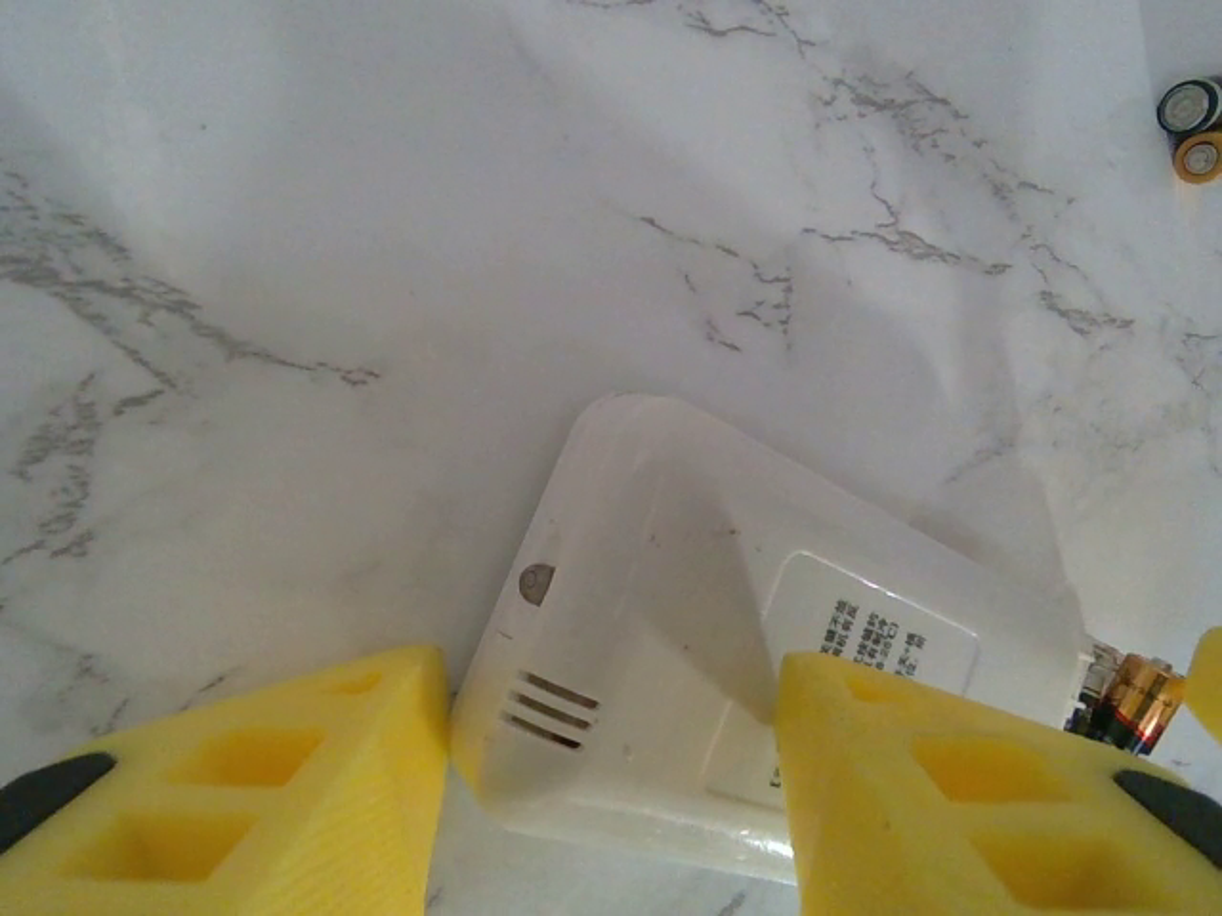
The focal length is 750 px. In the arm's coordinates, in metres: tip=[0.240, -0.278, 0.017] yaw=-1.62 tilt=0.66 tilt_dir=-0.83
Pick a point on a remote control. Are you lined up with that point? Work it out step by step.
Remote control: at (669, 611)
Going straight down, the gripper lands at: (615, 687)
Gap right in the picture ~ 0.001 m
Gap up in the picture ~ 0.012 m
Picture right, in the arm's axes = (cos(yaw), sin(yaw)) = (cos(-1.62), sin(-1.62)) = (-0.049, -0.999)
Picture up, in the arm's axes = (-sin(yaw), cos(yaw)) = (0.999, -0.049)
Move = gap right * picture right + gap up * picture up = 0.001 * (-0.049, -0.999) + 0.012 * (0.999, -0.049) = (0.012, -0.002) m
Target = tip + move = (0.240, -0.278) + (0.012, -0.002) = (0.252, -0.280) m
Distance to move = sqrt(0.012**2 + (-0.002)**2) = 0.012 m
Lined up (within 0.02 m)? 0.012 < 0.02, so yes
